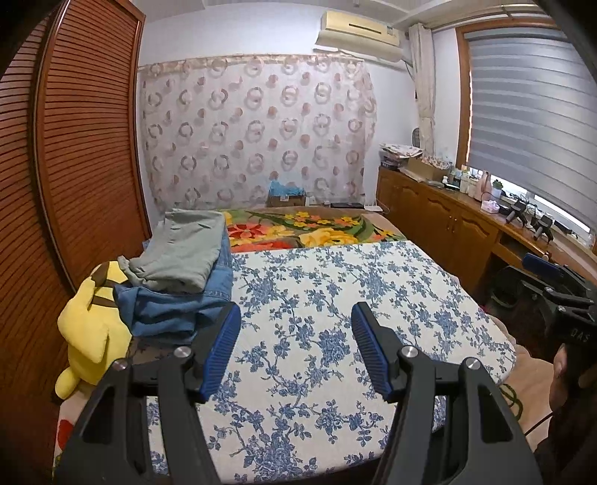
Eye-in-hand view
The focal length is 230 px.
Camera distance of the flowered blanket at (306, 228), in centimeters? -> 135
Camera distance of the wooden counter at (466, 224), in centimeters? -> 118
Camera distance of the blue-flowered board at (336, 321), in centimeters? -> 36
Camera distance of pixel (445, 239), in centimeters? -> 141
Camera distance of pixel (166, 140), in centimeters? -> 170
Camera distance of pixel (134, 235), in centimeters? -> 101
